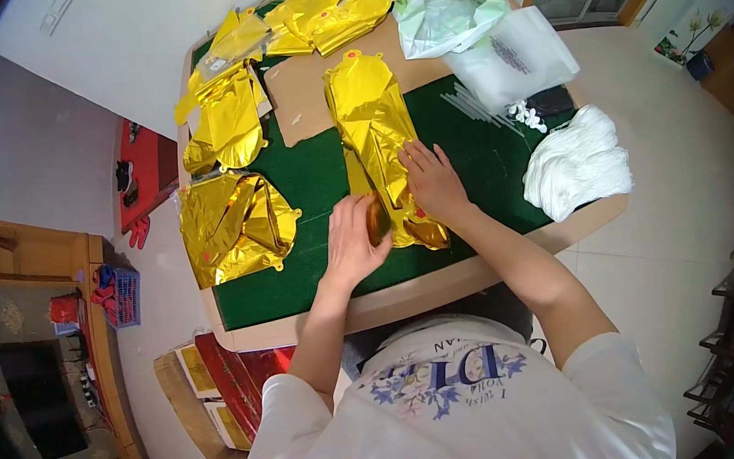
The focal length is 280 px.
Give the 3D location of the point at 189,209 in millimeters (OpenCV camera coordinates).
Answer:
(-397, -41, 530)

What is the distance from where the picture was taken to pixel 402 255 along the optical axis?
46.5 cm

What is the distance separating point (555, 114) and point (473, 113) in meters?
0.17

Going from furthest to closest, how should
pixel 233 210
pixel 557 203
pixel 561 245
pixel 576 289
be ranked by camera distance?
pixel 233 210, pixel 561 245, pixel 557 203, pixel 576 289

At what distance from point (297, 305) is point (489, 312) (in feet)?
6.91

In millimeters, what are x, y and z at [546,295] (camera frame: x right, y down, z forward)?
(210, 80, 272)

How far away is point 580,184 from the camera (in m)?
0.38

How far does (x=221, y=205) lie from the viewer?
513 millimetres

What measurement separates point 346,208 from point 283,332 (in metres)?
0.27

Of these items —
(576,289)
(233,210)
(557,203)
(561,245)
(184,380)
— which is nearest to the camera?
(576,289)

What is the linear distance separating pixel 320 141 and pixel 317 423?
0.46 meters

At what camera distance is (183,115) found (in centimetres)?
59.7

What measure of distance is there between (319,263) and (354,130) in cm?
25.0

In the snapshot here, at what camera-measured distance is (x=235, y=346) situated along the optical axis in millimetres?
513

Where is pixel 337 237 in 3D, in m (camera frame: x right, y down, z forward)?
(-0.044, 0.011, 0.412)

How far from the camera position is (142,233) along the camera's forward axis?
169.6 cm

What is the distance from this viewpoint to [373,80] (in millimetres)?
490

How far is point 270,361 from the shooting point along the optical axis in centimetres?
75.0

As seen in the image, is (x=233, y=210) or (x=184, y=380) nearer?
(x=233, y=210)

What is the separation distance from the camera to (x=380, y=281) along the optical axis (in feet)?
1.53

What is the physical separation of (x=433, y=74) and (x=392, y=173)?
22.2cm

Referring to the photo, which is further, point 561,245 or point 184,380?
point 184,380

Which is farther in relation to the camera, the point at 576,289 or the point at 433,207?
the point at 433,207
